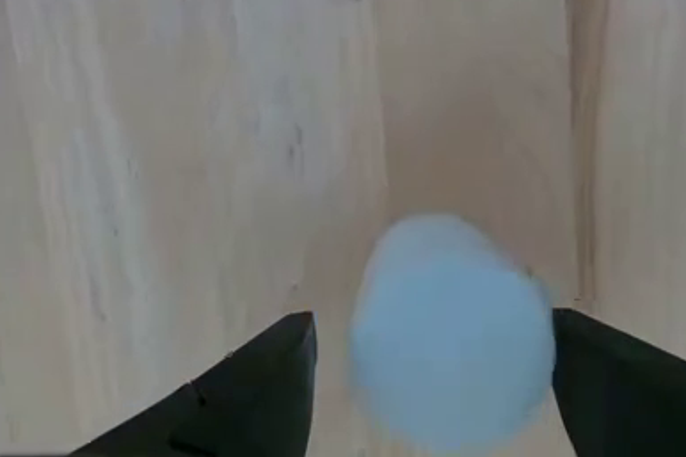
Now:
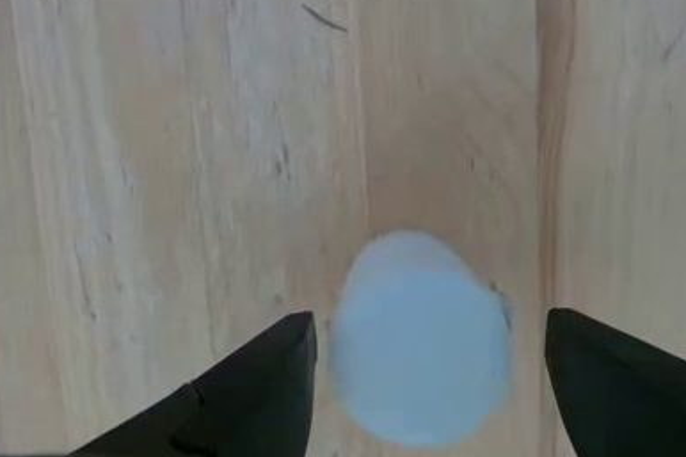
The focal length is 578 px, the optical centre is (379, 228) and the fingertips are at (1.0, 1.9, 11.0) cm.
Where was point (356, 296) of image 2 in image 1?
[376, 287]
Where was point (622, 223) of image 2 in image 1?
[667, 198]
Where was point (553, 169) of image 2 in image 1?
[589, 142]
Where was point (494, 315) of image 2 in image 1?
[530, 305]
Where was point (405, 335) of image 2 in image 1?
[435, 326]
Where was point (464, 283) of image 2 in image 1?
[495, 270]
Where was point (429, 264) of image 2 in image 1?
[455, 250]
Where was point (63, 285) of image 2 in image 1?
[70, 283]
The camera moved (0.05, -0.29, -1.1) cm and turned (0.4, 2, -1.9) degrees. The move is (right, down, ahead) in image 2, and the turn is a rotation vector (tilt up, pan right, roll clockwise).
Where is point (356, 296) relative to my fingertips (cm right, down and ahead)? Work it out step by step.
Same point in image 1: (376, 287)
Lens distortion: small
Corrected for the turn = (376, 287) rotated by (-0.4, -2, 1.9) degrees = (354, 291)
Disparity in y = 291 − 296 = -5 px, too small to triangulate
Estimated depth ≈ 10.3 cm
Right of the camera = (x − centre x) × depth / focal length = (356 − 379) × 10.3 / 578 = -0.4 cm
Down from the camera = (y − centre y) × depth / focal length = (296 − 228) × 10.3 / 578 = 1.2 cm
Offset = (right, down, depth) − fingertips = (-0.4, 1.2, 10.3) − (1.0, 1.9, 11.0) = (-1.4, -0.7, -0.7) cm
Would the fingertips close on that exact spot? yes
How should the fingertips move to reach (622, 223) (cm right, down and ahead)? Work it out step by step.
Same point in image 1: (667, 198)
Lens distortion: small
Corrected for the turn = (667, 198) rotated by (-0.4, -2, 1.9) degrees = (643, 212)
Disparity in x = 643 − 622 = 21 px
Pixels from centre = 643 − 379 = 264 px
Depth = (focal length × move right − pixels from centre × move ahead) / disparity = (578 × 0.05 − 264 × (-1.1)) / 21 = (28.9 − (-290.4)) / 21 = 319.3 / 21 = 15.2 cm
Right of the camera = (x − centre x) × depth / focal length = (622 − 379) × 15.2 / 578 = 6.4 cm
Down from the camera = (y − centre y) × depth / focal length = (223 − 228) × 15.2 / 578 = -0.1 cm
Offset = (right, down, depth) − fingertips = (6.4, -0.1, 15.2) − (1.0, 1.9, 11.0) = (5.4, -2.0, 4.2) cm
Would the fingertips close on that exact spot? no
